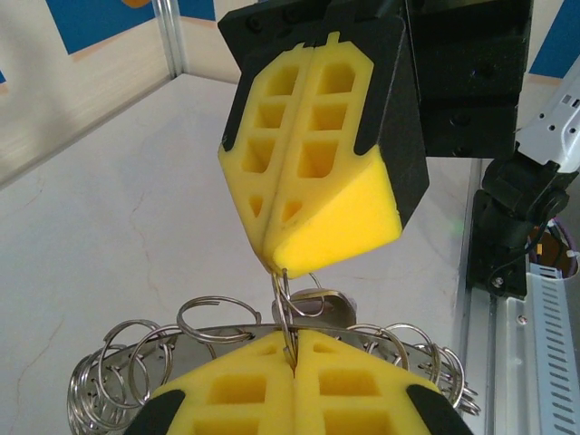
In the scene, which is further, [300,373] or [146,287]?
[146,287]

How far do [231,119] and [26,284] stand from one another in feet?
1.574

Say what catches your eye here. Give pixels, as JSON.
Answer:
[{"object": "plate", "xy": [181, 337]}]

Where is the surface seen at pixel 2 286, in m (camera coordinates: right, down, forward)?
(-0.365, 0.088, 0.447)

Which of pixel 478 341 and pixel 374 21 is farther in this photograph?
pixel 478 341

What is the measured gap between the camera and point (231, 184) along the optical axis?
0.104m

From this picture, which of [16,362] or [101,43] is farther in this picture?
[101,43]

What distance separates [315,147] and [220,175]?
536mm

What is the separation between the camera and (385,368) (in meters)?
0.070

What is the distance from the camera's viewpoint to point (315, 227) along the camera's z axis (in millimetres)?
88

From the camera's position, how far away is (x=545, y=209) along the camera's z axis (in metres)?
0.407

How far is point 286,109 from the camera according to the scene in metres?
0.101

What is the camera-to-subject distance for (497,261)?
46.6 centimetres

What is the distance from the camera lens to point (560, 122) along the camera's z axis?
372 millimetres

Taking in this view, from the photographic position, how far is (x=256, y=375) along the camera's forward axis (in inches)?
2.82

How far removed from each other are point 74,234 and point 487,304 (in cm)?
56.7

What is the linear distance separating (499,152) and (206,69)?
0.900m

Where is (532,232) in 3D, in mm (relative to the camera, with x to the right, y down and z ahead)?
(343, 22, 501)
